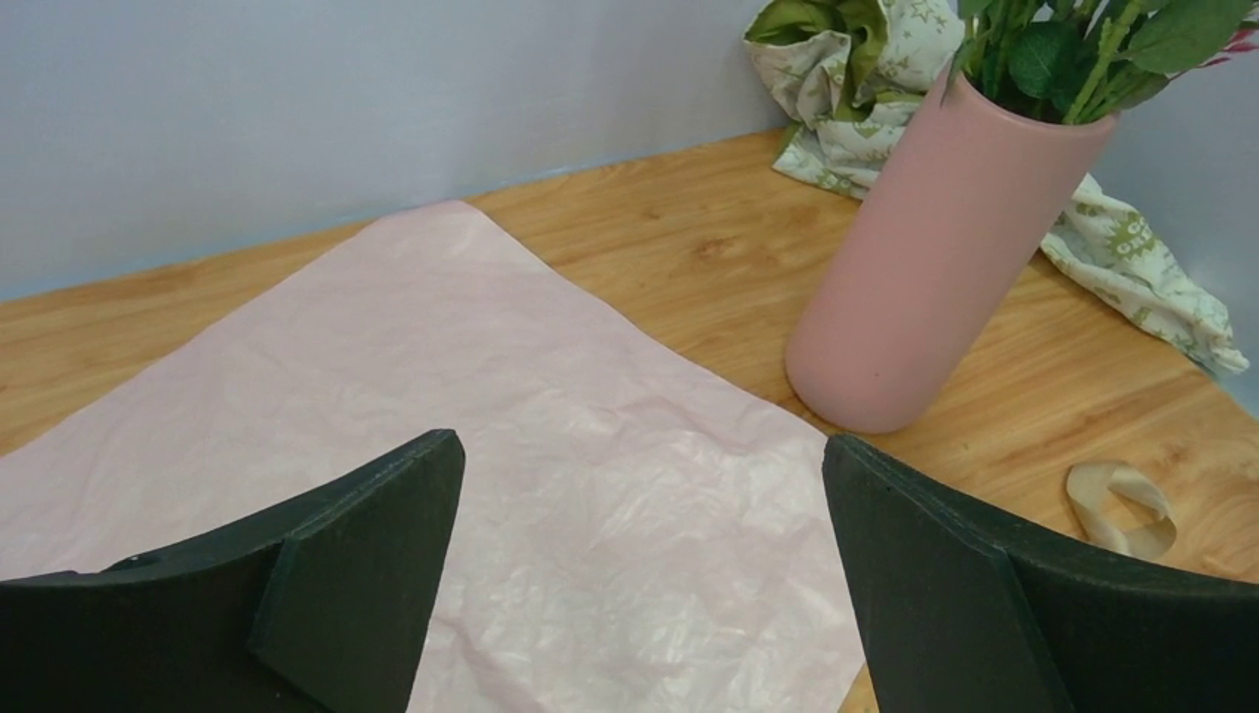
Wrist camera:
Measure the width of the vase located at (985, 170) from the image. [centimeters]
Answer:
10.3
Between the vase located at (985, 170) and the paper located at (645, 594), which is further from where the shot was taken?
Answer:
paper
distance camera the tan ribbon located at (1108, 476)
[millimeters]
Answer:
499
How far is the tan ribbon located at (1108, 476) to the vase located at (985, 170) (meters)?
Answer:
0.318
